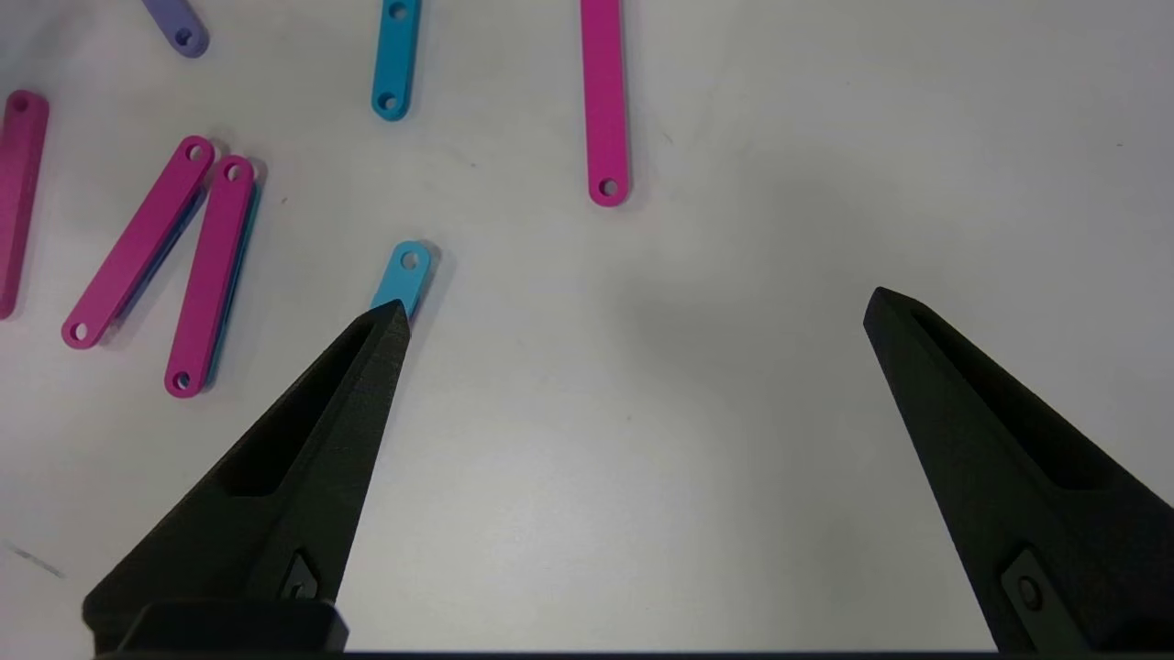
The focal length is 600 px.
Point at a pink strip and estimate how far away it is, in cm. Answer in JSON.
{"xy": [112, 287], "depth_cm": 31.3}
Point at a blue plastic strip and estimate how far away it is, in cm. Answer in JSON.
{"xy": [397, 70], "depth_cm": 31.5}
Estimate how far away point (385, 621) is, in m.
0.297
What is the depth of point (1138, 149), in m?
0.295
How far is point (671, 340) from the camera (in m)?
0.301
